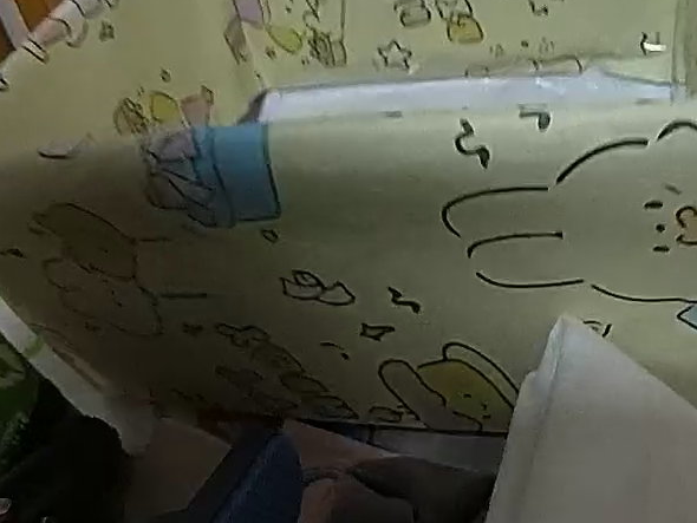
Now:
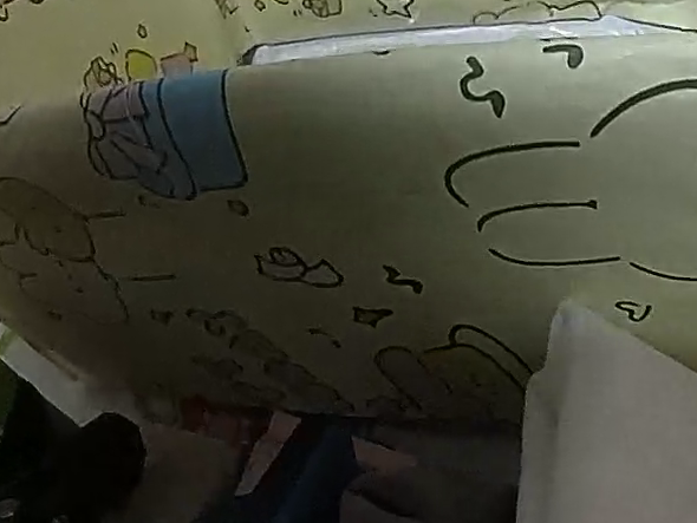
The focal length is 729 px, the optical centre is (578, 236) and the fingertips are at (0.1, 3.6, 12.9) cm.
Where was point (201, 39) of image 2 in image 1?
[216, 83]
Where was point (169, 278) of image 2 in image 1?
[202, 295]
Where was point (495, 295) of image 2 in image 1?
[482, 314]
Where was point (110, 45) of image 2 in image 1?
[136, 87]
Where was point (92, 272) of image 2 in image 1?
[134, 288]
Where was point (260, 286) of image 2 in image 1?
[282, 304]
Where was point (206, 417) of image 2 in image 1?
[220, 424]
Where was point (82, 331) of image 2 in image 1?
[113, 341]
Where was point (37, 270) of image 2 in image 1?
[81, 286]
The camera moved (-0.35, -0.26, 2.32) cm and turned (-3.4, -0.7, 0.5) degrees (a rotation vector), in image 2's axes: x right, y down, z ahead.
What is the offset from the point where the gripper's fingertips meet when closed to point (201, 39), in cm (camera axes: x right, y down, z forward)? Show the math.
In image 1: (216, 83)
Lens distortion: too large to triangulate
Estimated depth ~ 21.8 cm
Right of the camera ~ -12.9 cm
Down from the camera ~ -6.7 cm
From the fingertips = (right, down, depth) - fingertips = (-12.9, -6.7, 21.8) - (0.1, 3.6, 12.9) = (-13.0, -10.3, 8.9) cm
If I closed now, would that point be between the fingertips? no
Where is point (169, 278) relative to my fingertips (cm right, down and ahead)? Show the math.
In image 1: (202, 295)
Lens distortion: too large to triangulate
Estimated depth ~ 11.4 cm
Right of the camera ~ -7.2 cm
Down from the camera ~ 0.7 cm
From the fingertips = (right, down, depth) - fingertips = (-7.2, 0.7, 11.4) - (0.1, 3.6, 12.9) = (-7.3, -2.9, -1.5) cm
If I closed now, would that point be between the fingertips? no
